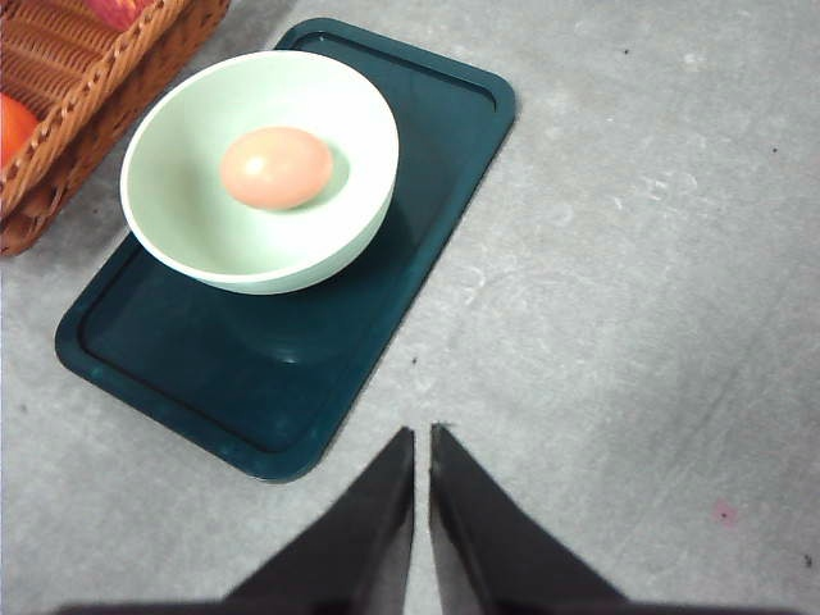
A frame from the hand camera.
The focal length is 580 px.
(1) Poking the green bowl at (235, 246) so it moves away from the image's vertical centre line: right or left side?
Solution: right
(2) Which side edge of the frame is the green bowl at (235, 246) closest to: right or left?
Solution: left
